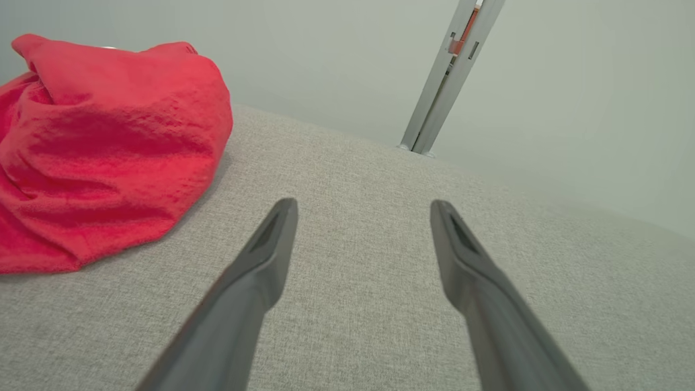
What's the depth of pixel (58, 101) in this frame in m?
0.199

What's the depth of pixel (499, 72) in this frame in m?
0.670

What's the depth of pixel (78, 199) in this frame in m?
0.195

